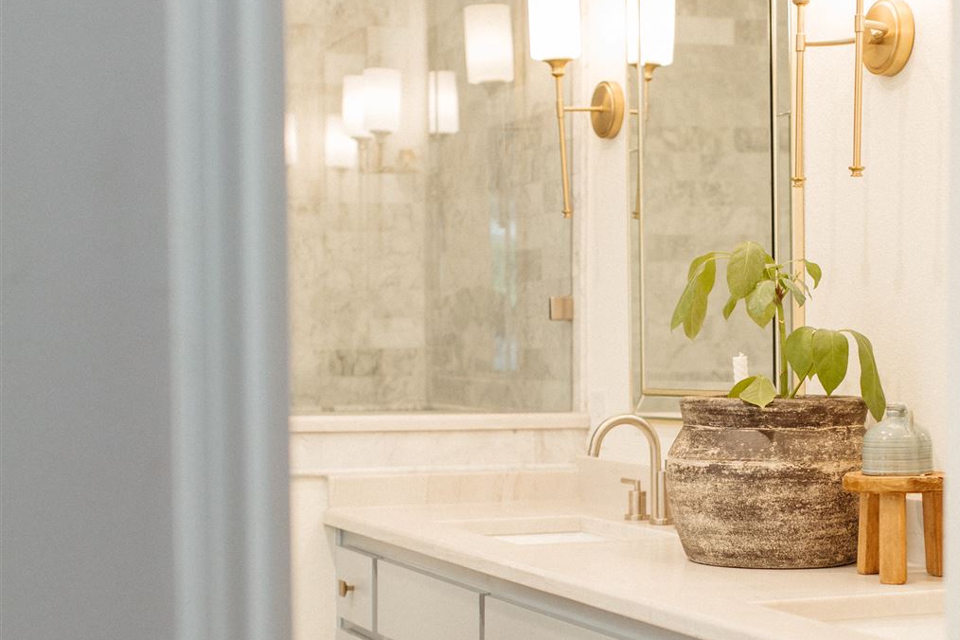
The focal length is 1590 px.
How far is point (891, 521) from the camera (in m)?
2.12
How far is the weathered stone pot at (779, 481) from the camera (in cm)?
225.4
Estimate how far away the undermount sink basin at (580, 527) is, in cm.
304.5
